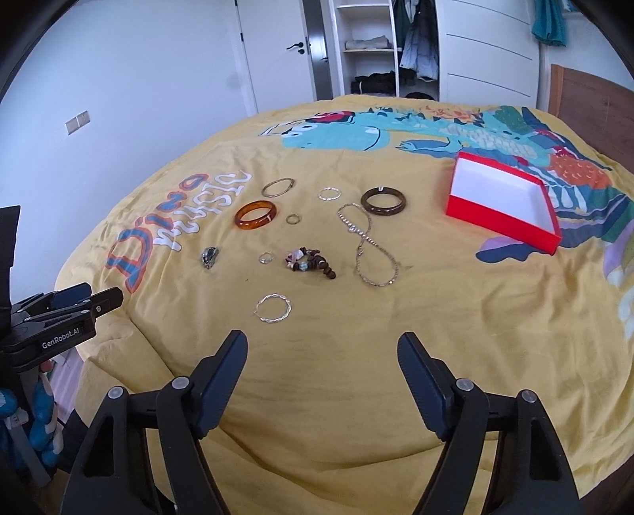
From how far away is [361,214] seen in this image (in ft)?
1.22

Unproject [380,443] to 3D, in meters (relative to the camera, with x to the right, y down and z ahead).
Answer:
(0.049, 0.146, 0.165)

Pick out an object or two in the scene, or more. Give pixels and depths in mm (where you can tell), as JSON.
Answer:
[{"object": "dark silvery trinket", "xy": [209, 256], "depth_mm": 336}, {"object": "amber bangle", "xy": [256, 214]}, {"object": "bunched beaded bracelet", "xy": [309, 264]}, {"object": "open red box", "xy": [495, 228], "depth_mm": 301}, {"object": "thin metal hoop", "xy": [279, 187]}, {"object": "twisted silver bangle", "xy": [273, 308]}]

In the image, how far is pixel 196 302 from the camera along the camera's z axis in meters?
0.28

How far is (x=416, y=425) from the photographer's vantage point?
6.62 inches

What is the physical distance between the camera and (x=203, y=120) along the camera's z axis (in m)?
1.63

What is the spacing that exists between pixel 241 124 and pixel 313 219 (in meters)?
0.96

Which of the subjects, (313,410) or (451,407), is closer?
(451,407)

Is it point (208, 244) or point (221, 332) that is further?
point (208, 244)

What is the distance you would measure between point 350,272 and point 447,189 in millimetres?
265

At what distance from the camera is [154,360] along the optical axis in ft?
0.70

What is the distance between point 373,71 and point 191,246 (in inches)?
76.53

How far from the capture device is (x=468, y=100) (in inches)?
43.06

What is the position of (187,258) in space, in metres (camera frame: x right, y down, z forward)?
(-0.209, -0.018, 0.338)

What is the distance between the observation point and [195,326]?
0.25m

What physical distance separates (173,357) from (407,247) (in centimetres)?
31.8

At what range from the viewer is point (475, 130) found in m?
0.64

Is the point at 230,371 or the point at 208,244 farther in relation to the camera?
the point at 208,244
